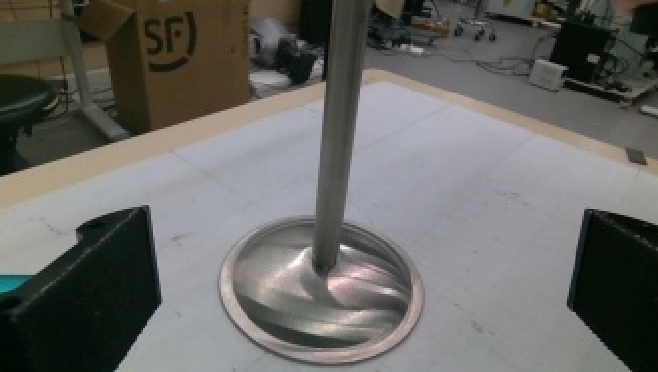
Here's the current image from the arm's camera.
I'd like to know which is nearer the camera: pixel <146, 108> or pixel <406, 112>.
pixel <406, 112>
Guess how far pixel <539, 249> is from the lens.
0.382 m
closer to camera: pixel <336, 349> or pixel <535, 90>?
pixel <336, 349>
